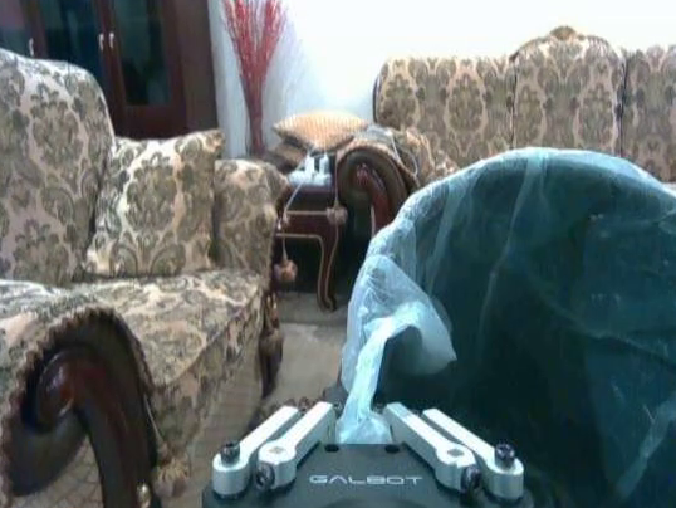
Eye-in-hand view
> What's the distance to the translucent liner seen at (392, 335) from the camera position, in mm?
176mm.
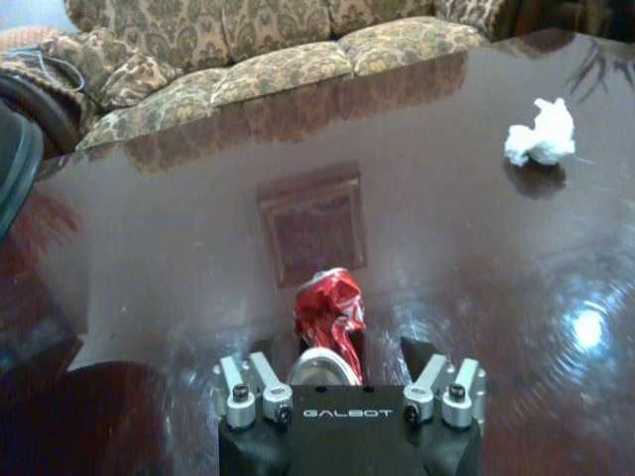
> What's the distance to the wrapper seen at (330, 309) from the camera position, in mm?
267mm.
